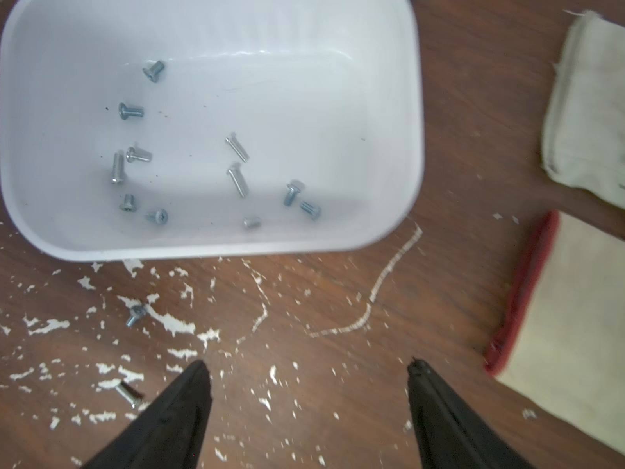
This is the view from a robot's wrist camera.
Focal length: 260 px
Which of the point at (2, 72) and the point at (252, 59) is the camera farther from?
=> point at (252, 59)
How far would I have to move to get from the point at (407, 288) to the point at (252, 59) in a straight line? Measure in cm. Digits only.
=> 21.1
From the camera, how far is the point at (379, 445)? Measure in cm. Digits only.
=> 21.2
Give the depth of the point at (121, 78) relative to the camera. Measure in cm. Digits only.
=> 19.9
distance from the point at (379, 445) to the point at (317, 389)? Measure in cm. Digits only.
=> 6.4
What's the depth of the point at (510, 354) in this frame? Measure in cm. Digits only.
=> 19.1
